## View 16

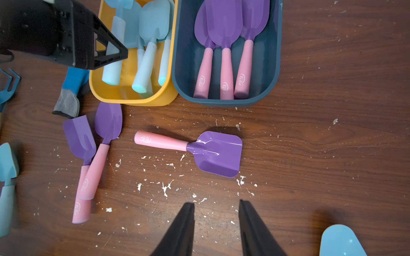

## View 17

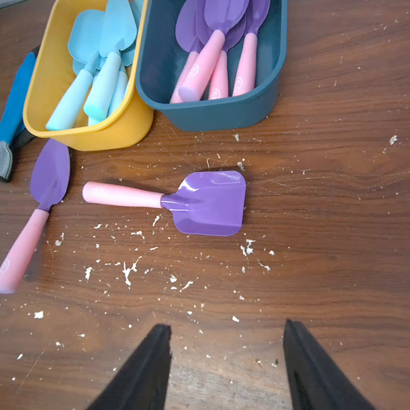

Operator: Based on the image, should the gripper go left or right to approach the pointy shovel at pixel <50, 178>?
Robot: left
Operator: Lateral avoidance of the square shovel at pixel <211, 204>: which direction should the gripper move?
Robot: right
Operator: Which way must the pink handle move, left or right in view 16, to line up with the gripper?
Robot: right
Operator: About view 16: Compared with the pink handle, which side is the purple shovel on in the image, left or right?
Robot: right
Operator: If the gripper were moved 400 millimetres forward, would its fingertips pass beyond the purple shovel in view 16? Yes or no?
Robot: Yes.
